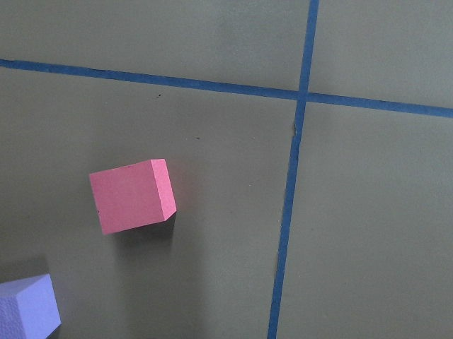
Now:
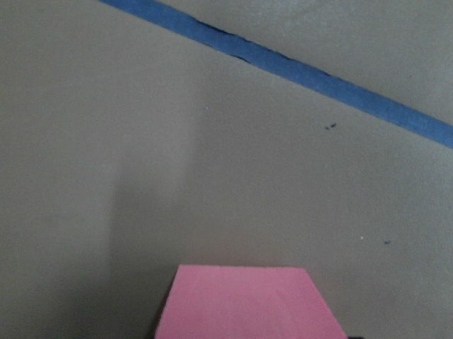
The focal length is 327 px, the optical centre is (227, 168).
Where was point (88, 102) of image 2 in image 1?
[58, 113]
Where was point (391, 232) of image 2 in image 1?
[198, 133]
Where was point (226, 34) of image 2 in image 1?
[105, 70]
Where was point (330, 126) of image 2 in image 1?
[158, 96]
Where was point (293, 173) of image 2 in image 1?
[149, 119]
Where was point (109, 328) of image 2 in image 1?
[90, 207]
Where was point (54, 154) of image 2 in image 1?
[50, 138]
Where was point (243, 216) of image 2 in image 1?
[133, 143]
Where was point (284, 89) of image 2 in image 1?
[135, 86]
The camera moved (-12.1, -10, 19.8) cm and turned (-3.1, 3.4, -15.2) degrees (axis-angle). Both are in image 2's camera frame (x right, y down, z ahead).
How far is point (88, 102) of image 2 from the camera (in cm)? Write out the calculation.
Match in image 1: (58, 113)
Lens distortion: small
Corrected for the turn = (58, 113) rotated by (3.1, -3.4, 15.2) degrees = (54, 45)
Parallax in y = 45 - 102 = -57 px
Pixels from centre = 45 - 168 = -123 px
Depth = (focal length * move down - pixels from centre * move ahead) / parallax = (327 * (-10) - (-123) * 19.8) / (-57) = (-3270 - (-2435.4)) / (-57) = -834.6 / (-57) = 14.6 cm
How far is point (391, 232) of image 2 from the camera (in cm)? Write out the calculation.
Match in image 1: (198, 133)
Lens distortion: small
Corrected for the turn = (198, 133) rotated by (3.1, -3.4, 15.2) degrees = (191, 106)
Parallax in x = 191 - 391 = -200 px
Pixels from centre = 191 - 227 = -36 px
Depth = (focal length * move right - pixels from centre * move ahead) / parallax = (327 * (-12.1) - (-36) * 19.8) / (-200) = (-3956.7 - (-712.8)) / (-200) = -3243.9 / (-200) = 16.2 cm
